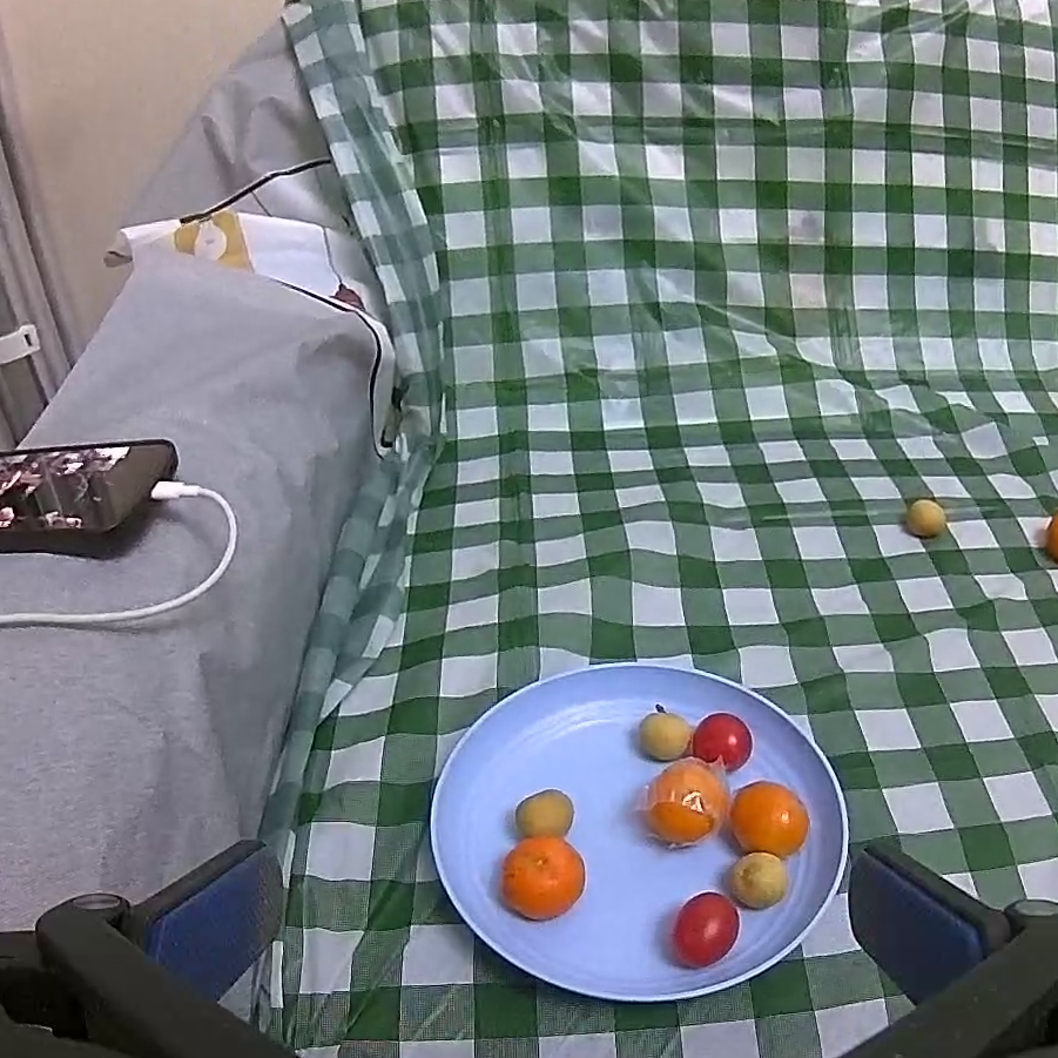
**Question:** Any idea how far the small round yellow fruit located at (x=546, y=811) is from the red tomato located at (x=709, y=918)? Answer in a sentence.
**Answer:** The estimated distance from the red tomato located at (x=709, y=918) to the small round yellow fruit located at (x=546, y=811) is 9.4 cm.

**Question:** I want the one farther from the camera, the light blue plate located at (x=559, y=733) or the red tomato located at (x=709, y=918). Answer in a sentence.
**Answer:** Between the light blue plate located at (x=559, y=733) and the red tomato located at (x=709, y=918), the more distant from the lens is the light blue plate.

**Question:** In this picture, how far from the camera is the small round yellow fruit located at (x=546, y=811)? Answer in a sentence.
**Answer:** Relative to the camera, the small round yellow fruit located at (x=546, y=811) sits at a depth of 40.8 cm.

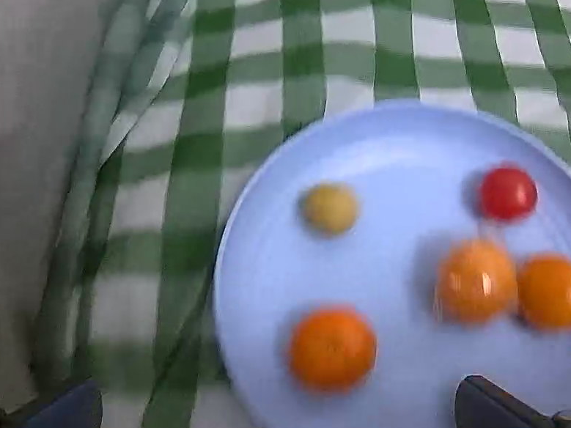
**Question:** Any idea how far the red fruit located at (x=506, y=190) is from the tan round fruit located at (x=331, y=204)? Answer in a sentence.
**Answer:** The estimated distance from the tan round fruit located at (x=331, y=204) to the red fruit located at (x=506, y=190) is 8.9 cm.

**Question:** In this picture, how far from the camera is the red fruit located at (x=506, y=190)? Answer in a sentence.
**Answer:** Relative to the camera, the red fruit located at (x=506, y=190) sits at a depth of 25.5 cm.

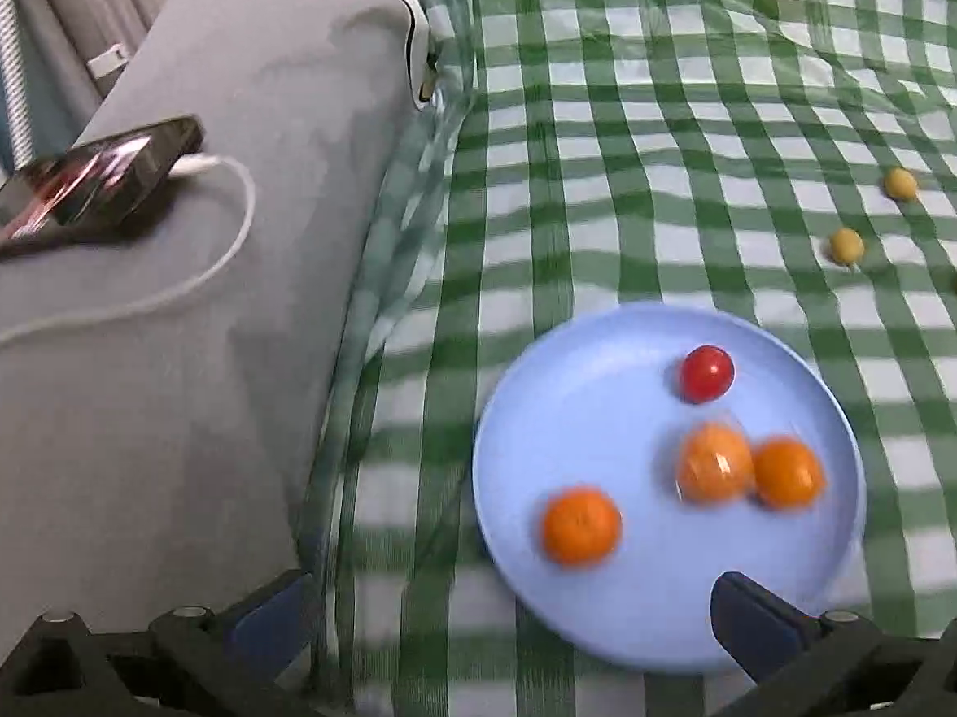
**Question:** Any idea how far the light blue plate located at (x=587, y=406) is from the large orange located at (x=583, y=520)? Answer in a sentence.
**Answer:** The estimated distance from the large orange located at (x=583, y=520) to the light blue plate located at (x=587, y=406) is 7.6 cm.

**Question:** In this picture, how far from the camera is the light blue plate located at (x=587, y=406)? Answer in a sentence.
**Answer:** Relative to the camera, the light blue plate located at (x=587, y=406) sits at a depth of 32.4 cm.

